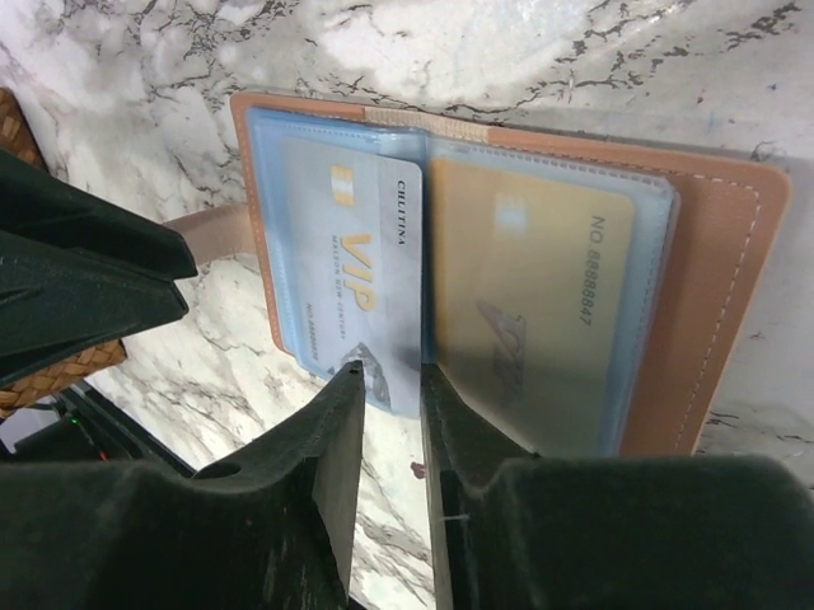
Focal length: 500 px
The distance from the fingertips to the tan card holder @ (733, 200) is 9.6 cm.
Measured at the fingertips, my distance to the gold card @ (529, 248) is 5.7 cm.
